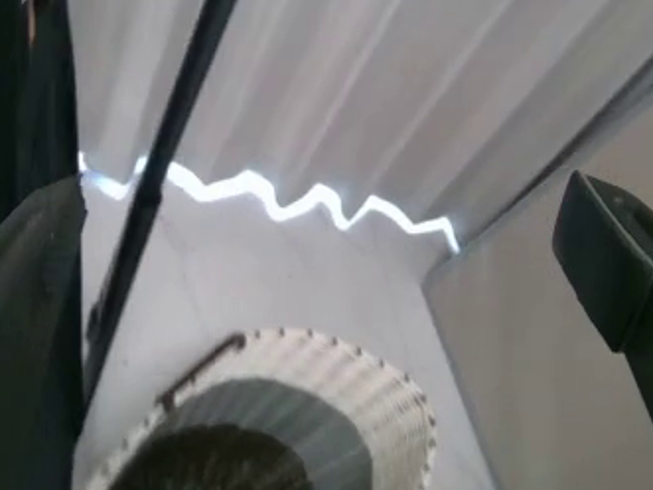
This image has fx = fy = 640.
Prompt: Pixel (154, 91) or pixel (421, 222), farther from camera? Use a full sentence.
Response: Of pixel (154, 91) and pixel (421, 222), the camera is farther from pixel (421, 222).

Prompt: what is distance of pixel (190, 182) to the camera
Tell me briefly.
Response: The scene depth at pixel (190, 182) is 148 centimetres.

Prompt: How far into the scene is pixel (383, 263), counting from the camera? Tell me briefly.
Response: From the lens, pixel (383, 263) is about 165 centimetres away.

Prompt: How far away from the viewer does pixel (545, 437) sit? Tell me briefly.
Response: The z-distance from the camera to pixel (545, 437) is 136 centimetres.

Prompt: What is the distance between the camera and pixel (263, 267)? Tell me briefly.
Response: From the lens, pixel (263, 267) is about 147 centimetres away.

Prompt: How far is pixel (371, 42) from me, looking through this camera? Tell me briefly.
Response: Along the camera's viewing axis, pixel (371, 42) is 121 centimetres out.

Prompt: how far between pixel (545, 437) and pixel (421, 222)
Tell me briefly.
Response: Straight-line distance, pixel (545, 437) to pixel (421, 222): 62 centimetres.

Prompt: If you stretched a string from pixel (263, 267) straight to pixel (190, 182), how long would it be? Tell me briefly.
Response: Pixel (263, 267) and pixel (190, 182) are 26 centimetres apart.

